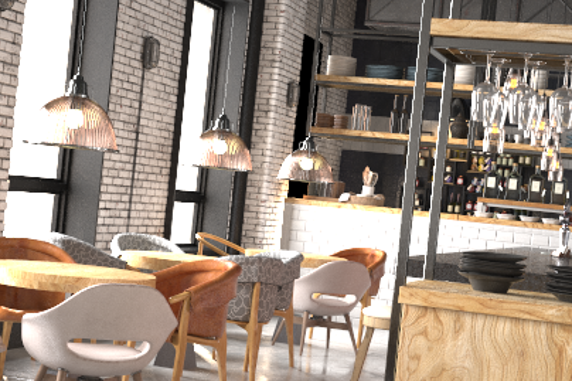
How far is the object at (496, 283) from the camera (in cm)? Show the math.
Edges: (462, 275), (521, 279)
Physical span ≈ 22.7 cm
Apparent span = √((521 - 462)² + (279 - 275)²) = 59 px
Focal length ≈ 1260 px
Distance from the camera = focal length · physical span / apparent span = 1260 · 22.7 / 59 = 484.8 cm
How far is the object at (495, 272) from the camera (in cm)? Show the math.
Edges: (459, 267), (523, 274)
Physical span ≈ 24.8 cm
Apparent span = √((523 - 459)² + (274 - 267)²) = 64 px
Distance from the camera = focal length · physical span / apparent span = 1260 · 24.8 / 64 = 488.2 cm
